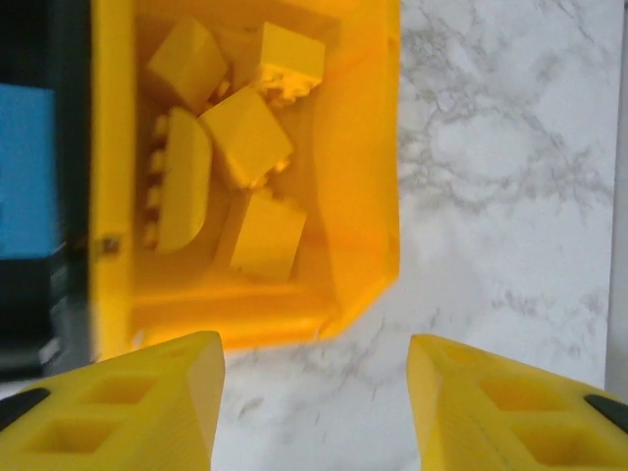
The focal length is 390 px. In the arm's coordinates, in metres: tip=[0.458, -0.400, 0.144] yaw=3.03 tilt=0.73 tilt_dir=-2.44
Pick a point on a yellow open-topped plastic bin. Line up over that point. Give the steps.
Yellow open-topped plastic bin: at (151, 298)
Spot straight below the gripper: (196, 288)
Offset right in the image ≈ -0.022 m
Offset up in the image ≈ -0.003 m
Image right, in the arm's axes = (cos(yaw), sin(yaw)) = (cos(3.03), sin(3.03)) = (-0.994, 0.111)
Image up, in the arm's axes = (-sin(yaw), cos(yaw)) = (-0.111, -0.994)
Move = offset right · image right + offset up · image up = -0.022 · (-0.994, 0.111) + (-0.003) · (-0.111, -0.994) = (0.022, 0.001) m
New position = tip + move = (0.458, -0.400) + (0.022, 0.001) = (0.480, -0.399) m
Distance to move = √(0.022² + 0.001²) = 0.022 m
Already lined up (within 0.02 m)? 0.022 ≥ 0.02, so no
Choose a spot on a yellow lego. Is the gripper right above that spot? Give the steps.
Yellow lego: at (262, 230)
Spot straight below the gripper: (196, 288)
Offset right in the image ≈ 0.027 m
Offset up in the image ≈ 0.030 m
Image right, in the arm's axes = (cos(yaw), sin(yaw)) = (cos(3.03), sin(3.03)) = (-0.994, 0.111)
Image up, in the arm's axes = (-sin(yaw), cos(yaw)) = (-0.111, -0.994)
Move = offset right · image right + offset up · image up = 0.027 · (-0.994, 0.111) + 0.030 · (-0.111, -0.994) = (-0.030, -0.027) m
New position = tip + move = (0.458, -0.400) + (-0.030, -0.027) = (0.428, -0.427) m
Distance to move = √((-0.030)² + (-0.027)²) = 0.040 m
Lined up (within 0.02 m)? 0.040 ≥ 0.02, so no
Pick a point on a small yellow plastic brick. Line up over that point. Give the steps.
Small yellow plastic brick: at (186, 69)
Spot straight below the gripper: (196, 288)
Offset right in the image ≈ -0.010 m
Offset up in the image ≈ 0.101 m
Image right, in the arm's axes = (cos(yaw), sin(yaw)) = (cos(3.03), sin(3.03)) = (-0.994, 0.111)
Image up, in the arm's axes = (-sin(yaw), cos(yaw)) = (-0.111, -0.994)
Move = offset right · image right + offset up · image up = -0.010 · (-0.994, 0.111) + 0.101 · (-0.111, -0.994) = (-0.001, -0.102) m
New position = tip + move = (0.458, -0.400) + (-0.001, -0.102) = (0.457, -0.502) m
Distance to move = √((-0.001)² + (-0.102)²) = 0.102 m
Already lined up (within 0.02 m)? 0.102 ≥ 0.02, so no
